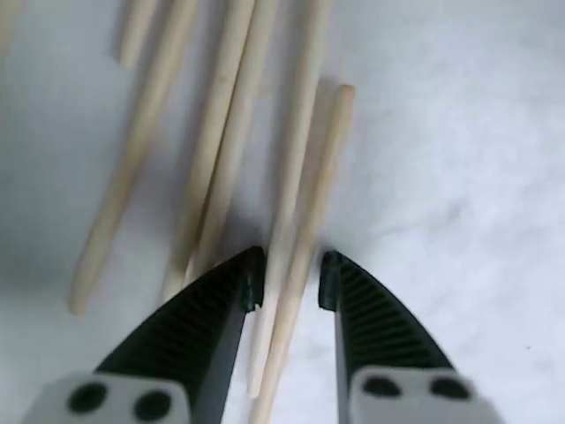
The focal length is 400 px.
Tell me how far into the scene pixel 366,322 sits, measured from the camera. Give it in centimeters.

9.8 cm

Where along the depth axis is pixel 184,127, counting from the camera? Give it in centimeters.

12.0 cm

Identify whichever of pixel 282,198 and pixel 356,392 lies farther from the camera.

pixel 282,198

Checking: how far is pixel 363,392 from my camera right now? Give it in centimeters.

7.5 cm

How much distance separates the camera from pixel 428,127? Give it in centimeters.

12.2 cm

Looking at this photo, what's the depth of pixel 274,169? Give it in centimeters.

12.6 cm

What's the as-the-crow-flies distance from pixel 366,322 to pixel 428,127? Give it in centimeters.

6.3 cm

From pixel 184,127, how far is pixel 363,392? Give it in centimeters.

8.5 cm

